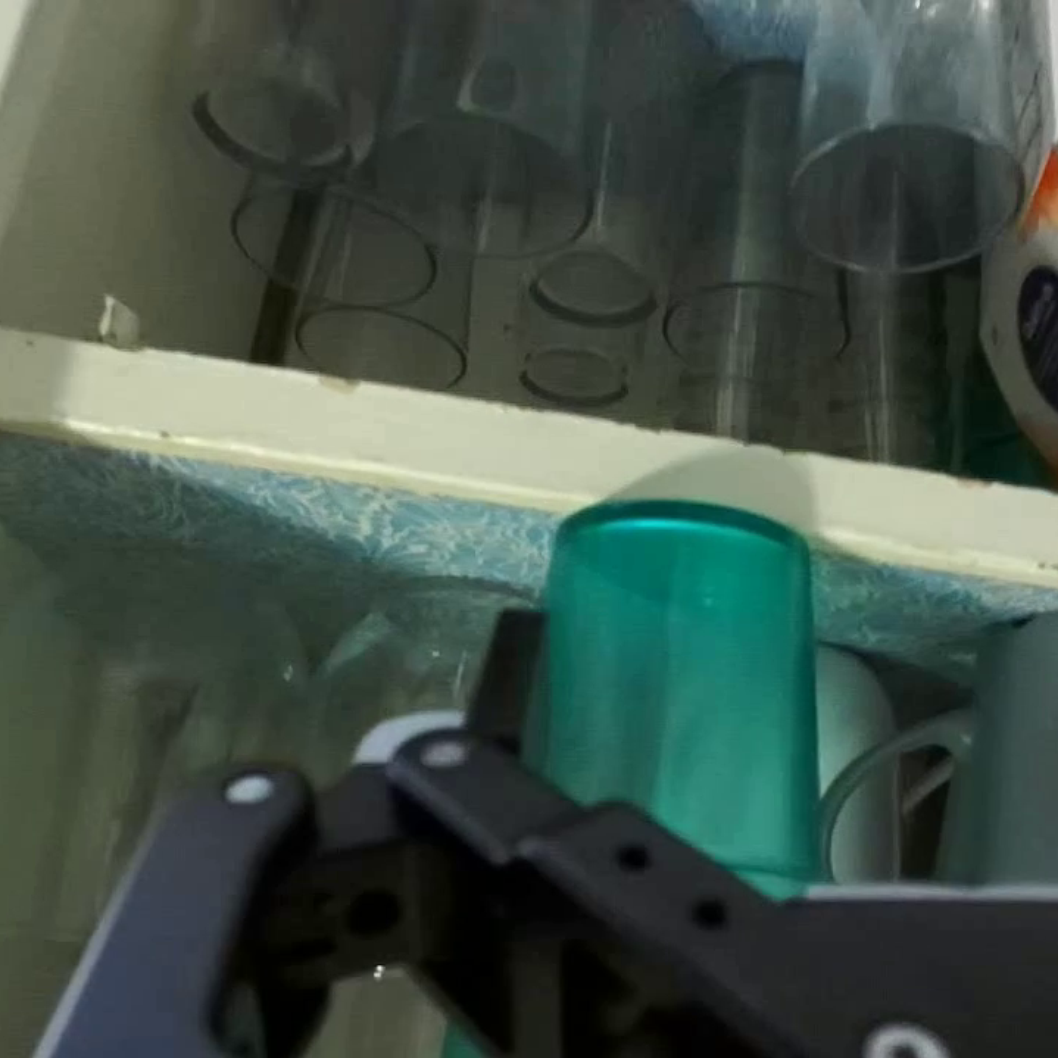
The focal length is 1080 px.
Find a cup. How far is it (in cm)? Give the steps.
Location: (905, 186)
Edge pixels: (799, 136), (1013, 136)
Size in the image = 1013 - 799 = 214 px
Physical size ≈ 7.7 cm
Distance = focal length * physical size / size in the image = 1080 * 7.7 / 214 = 38.9 cm
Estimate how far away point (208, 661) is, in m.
0.329
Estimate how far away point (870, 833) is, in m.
0.319
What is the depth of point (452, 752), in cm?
11.5
